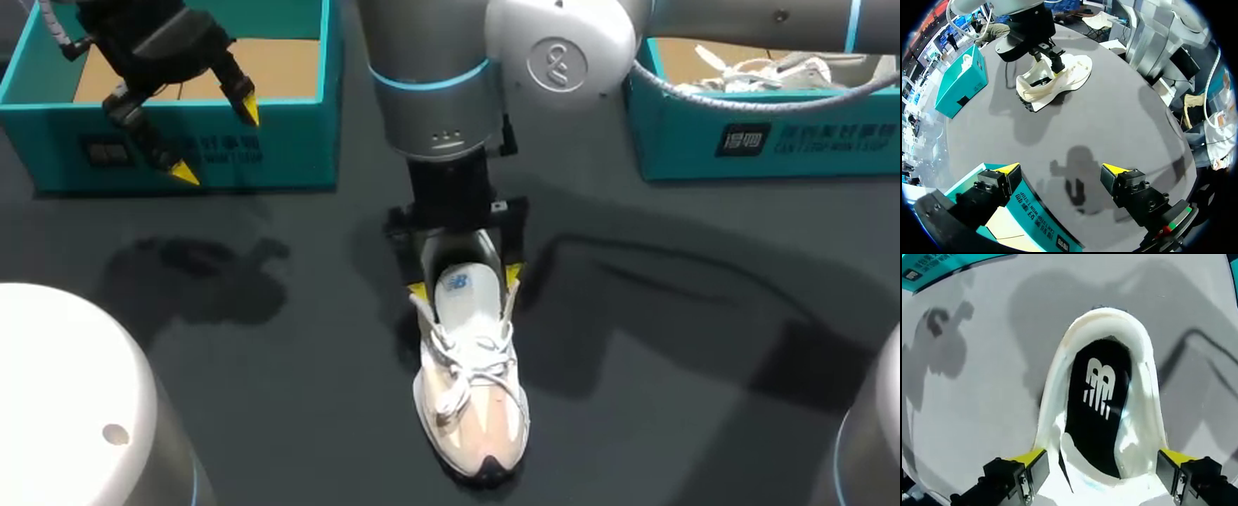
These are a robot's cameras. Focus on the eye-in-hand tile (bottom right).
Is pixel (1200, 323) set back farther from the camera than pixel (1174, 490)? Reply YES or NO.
YES
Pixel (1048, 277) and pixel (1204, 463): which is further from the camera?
pixel (1048, 277)
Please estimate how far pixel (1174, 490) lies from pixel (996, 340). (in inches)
roughly 10 inches
